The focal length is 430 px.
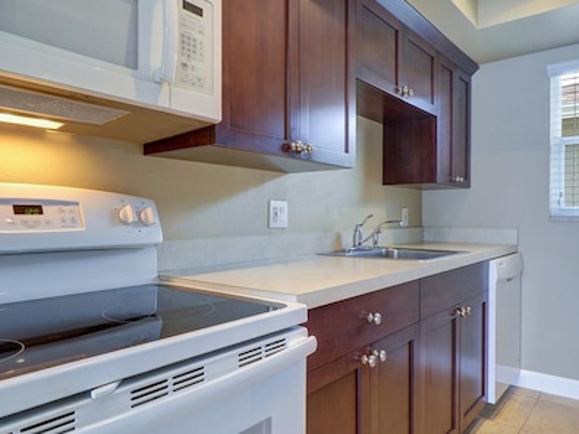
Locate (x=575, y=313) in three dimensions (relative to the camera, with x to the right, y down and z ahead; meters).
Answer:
(1.78, 0.60, 2.67)

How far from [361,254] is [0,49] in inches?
70.4

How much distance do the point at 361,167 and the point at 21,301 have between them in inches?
73.1

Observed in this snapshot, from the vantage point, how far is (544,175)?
9.02ft

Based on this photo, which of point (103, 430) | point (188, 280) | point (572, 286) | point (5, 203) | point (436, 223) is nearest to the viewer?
point (103, 430)

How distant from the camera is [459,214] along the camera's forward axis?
10.1 feet

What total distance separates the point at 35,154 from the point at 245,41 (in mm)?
658

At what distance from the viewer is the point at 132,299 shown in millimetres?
1069

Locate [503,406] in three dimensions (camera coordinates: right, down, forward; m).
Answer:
(1.26, 1.12, 2.50)

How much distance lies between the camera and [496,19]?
2.44 metres

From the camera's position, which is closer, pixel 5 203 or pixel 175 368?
pixel 175 368

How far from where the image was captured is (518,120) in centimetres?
284

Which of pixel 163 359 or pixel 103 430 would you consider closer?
pixel 103 430

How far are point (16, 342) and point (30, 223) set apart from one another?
38 centimetres

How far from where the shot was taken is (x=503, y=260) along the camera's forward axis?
7.96 feet

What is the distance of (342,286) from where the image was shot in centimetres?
116

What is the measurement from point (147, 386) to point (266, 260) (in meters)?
1.09

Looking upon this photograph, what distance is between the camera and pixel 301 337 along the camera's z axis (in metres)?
0.96

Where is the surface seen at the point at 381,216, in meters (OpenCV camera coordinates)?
(0.58, 0.00, 2.68)

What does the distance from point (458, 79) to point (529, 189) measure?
2.80ft

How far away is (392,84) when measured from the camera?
2008mm

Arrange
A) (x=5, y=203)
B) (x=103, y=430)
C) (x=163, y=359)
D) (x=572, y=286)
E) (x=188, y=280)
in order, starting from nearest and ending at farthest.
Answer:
(x=103, y=430), (x=163, y=359), (x=5, y=203), (x=188, y=280), (x=572, y=286)

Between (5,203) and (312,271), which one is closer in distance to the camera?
(5,203)
